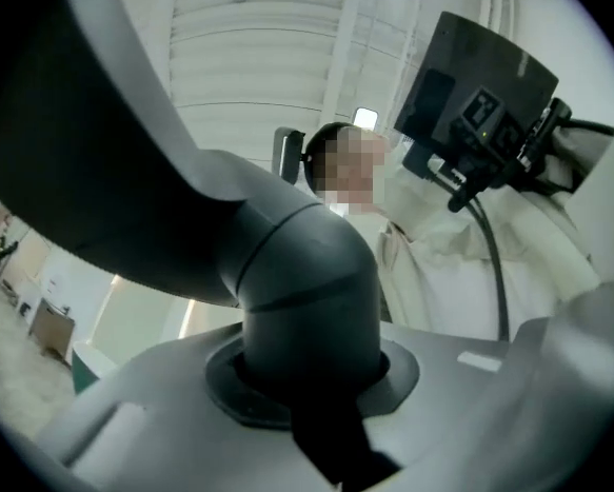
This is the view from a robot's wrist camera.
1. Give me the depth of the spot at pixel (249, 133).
1.30 meters
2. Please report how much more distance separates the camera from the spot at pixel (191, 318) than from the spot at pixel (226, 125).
0.57 meters
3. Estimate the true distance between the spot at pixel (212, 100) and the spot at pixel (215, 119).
0.19 meters
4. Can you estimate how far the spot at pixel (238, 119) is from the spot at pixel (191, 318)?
2.49 meters
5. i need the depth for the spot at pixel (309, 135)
1.35 meters
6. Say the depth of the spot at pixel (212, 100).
1.02 meters
